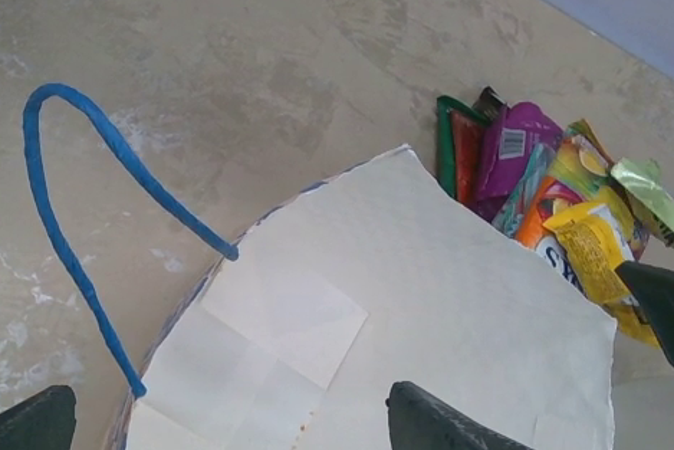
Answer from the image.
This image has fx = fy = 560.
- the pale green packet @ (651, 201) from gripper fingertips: 17.6 inches
